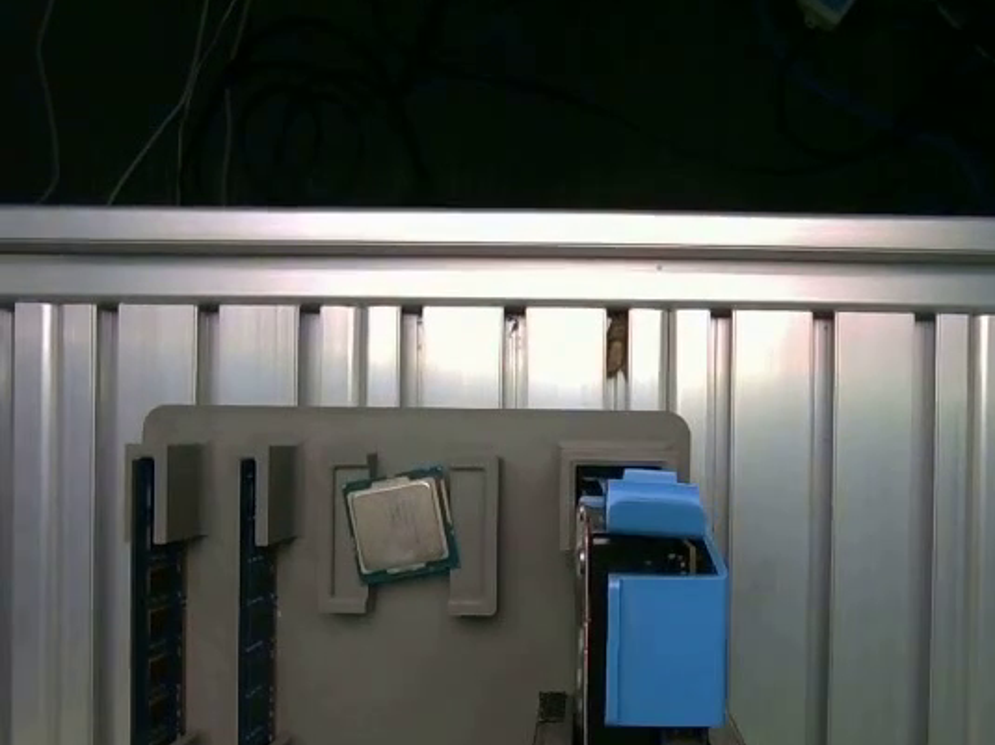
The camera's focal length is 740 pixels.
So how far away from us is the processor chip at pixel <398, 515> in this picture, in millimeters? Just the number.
264
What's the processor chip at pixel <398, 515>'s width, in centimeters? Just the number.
3.6
